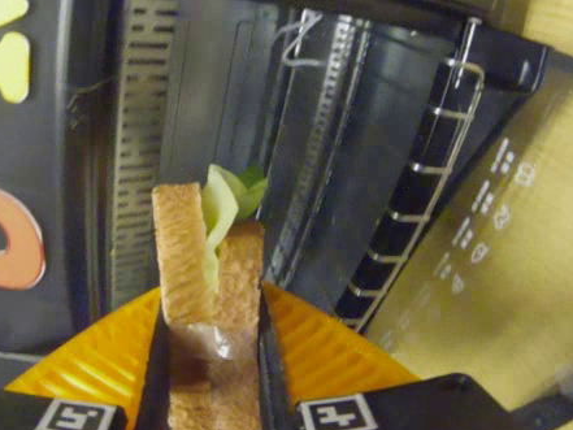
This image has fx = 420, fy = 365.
Find the depth of the orange ridged plate located at (331, 355). Answer in a sentence.
=> I'd estimate 104 millimetres.
I want to know how far the sandwich located at (212, 309) is from the camera. Tell me briefly.
=> 116 millimetres or so.
Determine the distance from the sandwich located at (212, 309) to the orange ridged plate located at (331, 355). Tell me briefly.
=> ~37 millimetres
what's the real distance the spot at (259, 330) to the spot at (485, 216)
Tell me briefly.
=> Around 133 millimetres, point to point.
Is the spot at (259, 330) more than 72 millimetres from where the picture was taken? Write 1 for yes and 0 for no.
=> 1
What's the distance between the spot at (257, 326) and the spot at (456, 364)? Tell me briefly.
=> About 139 millimetres apart.
